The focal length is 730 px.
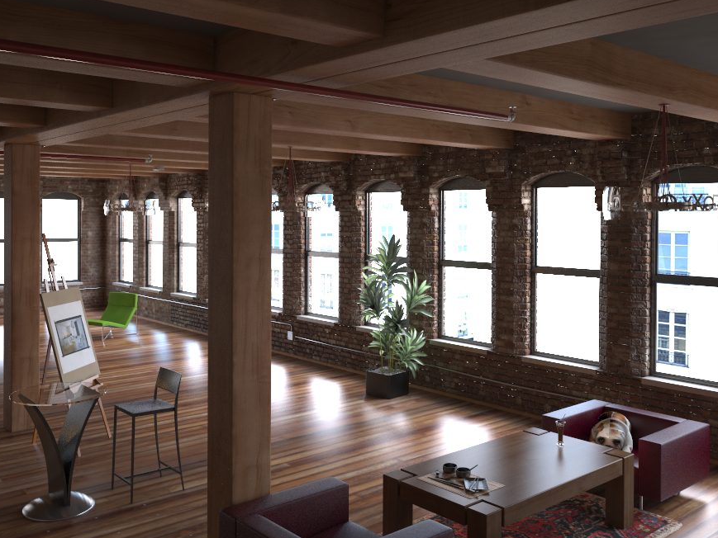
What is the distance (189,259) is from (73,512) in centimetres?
953

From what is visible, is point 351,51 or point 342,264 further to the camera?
point 342,264

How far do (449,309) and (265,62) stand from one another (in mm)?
6334

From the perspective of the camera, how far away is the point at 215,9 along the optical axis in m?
2.73

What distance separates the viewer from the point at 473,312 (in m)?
9.43

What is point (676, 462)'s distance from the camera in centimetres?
591

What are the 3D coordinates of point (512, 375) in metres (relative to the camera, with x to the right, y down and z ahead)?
(1.82, 1.25, 8.81)

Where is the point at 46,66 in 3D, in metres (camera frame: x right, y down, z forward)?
(-1.66, -1.08, 3.80)

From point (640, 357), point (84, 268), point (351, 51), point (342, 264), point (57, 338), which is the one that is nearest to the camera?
point (351, 51)

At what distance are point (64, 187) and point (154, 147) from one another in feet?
31.0

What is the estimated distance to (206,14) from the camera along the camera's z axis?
280 cm

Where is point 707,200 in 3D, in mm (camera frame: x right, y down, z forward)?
(2261, -444, 4765)

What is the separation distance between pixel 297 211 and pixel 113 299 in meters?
7.57

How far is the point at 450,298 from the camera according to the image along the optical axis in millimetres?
9707

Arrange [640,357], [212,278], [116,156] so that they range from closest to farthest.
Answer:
[212,278] < [640,357] < [116,156]

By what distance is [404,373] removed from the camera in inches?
377

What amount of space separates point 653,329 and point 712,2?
5.67 metres

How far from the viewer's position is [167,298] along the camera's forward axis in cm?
1541

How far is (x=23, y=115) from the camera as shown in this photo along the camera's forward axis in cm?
631

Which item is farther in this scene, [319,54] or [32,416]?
[32,416]

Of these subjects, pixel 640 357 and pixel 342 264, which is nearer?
pixel 640 357

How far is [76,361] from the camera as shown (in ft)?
24.2

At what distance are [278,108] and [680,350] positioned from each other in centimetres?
465
